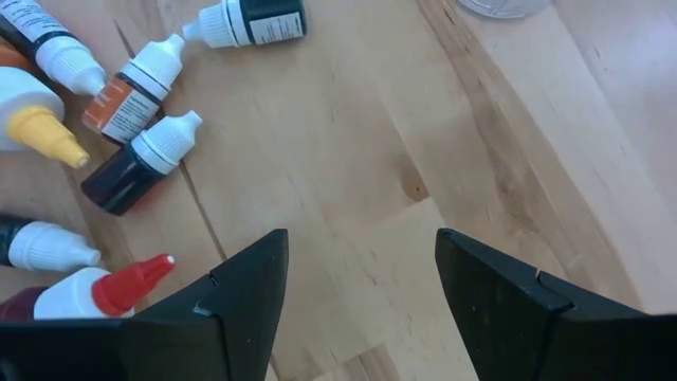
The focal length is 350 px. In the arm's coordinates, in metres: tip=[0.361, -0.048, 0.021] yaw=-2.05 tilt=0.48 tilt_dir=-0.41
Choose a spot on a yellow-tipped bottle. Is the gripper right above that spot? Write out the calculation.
Yellow-tipped bottle: at (41, 126)
Spot straight below the gripper: (366, 244)
Gap right in the picture ≈ -0.116 m
Gap up in the picture ≈ 0.042 m
Picture right, in the arm's axes = (cos(yaw), sin(yaw)) = (cos(-2.05), sin(-2.05)) = (-0.461, -0.887)
Picture up, in the arm's axes = (-sin(yaw), cos(yaw)) = (0.887, -0.461)
Move = gap right · picture right + gap up · picture up = -0.116 · (-0.461, -0.887) + 0.042 · (0.887, -0.461) = (0.091, 0.084) m
Target = tip + move = (0.361, -0.048) + (0.091, 0.084) = (0.452, 0.036) m
Length of the move = √(0.091² + 0.084²) = 0.124 m
Lined up (within 0.02 m)? 0.124 ≥ 0.02, so no
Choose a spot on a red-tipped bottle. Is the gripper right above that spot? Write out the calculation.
Red-tipped bottle: at (90, 294)
Spot straight below the gripper: (366, 244)
Gap right in the picture ≈ -0.093 m
Gap up in the picture ≈ -0.016 m
Picture right, in the arm's axes = (cos(yaw), sin(yaw)) = (cos(-2.05), sin(-2.05)) = (-0.461, -0.887)
Picture up, in the arm's axes = (-sin(yaw), cos(yaw)) = (0.887, -0.461)
Move = gap right · picture right + gap up · picture up = -0.093 · (-0.461, -0.887) + (-0.016) · (0.887, -0.461) = (0.029, 0.090) m
Target = tip + move = (0.361, -0.048) + (0.029, 0.090) = (0.390, 0.042) m
Length of the move = √(0.029² + 0.090²) = 0.095 m
Lined up (within 0.02 m)? 0.095 ≥ 0.02, so no
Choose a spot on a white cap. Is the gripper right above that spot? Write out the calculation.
White cap: at (168, 140)
Spot straight below the gripper: (366, 244)
Gap right in the picture ≈ -0.074 m
Gap up in the picture ≈ 0.039 m
Picture right, in the arm's axes = (cos(yaw), sin(yaw)) = (cos(-2.05), sin(-2.05)) = (-0.461, -0.887)
Picture up, in the arm's axes = (-sin(yaw), cos(yaw)) = (0.887, -0.461)
Move = gap right · picture right + gap up · picture up = -0.074 · (-0.461, -0.887) + 0.039 · (0.887, -0.461) = (0.069, 0.048) m
Target = tip + move = (0.361, -0.048) + (0.069, 0.048) = (0.430, 0.000) m
Length of the move = √(0.069² + 0.048²) = 0.084 m
Lined up (within 0.02 m)? 0.084 ≥ 0.02, so no
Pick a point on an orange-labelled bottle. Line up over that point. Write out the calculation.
Orange-labelled bottle: at (132, 89)
Spot straight below the gripper: (366, 244)
Gap right in the picture ≈ -0.087 m
Gap up in the picture ≈ 0.057 m
Picture right, in the arm's axes = (cos(yaw), sin(yaw)) = (cos(-2.05), sin(-2.05)) = (-0.461, -0.887)
Picture up, in the arm's axes = (-sin(yaw), cos(yaw)) = (0.887, -0.461)
Move = gap right · picture right + gap up · picture up = -0.087 · (-0.461, -0.887) + 0.057 · (0.887, -0.461) = (0.091, 0.051) m
Target = tip + move = (0.361, -0.048) + (0.091, 0.051) = (0.452, 0.003) m
Length of the move = √(0.091² + 0.051²) = 0.104 m
Already lined up (within 0.02 m)? 0.104 ≥ 0.02, so no
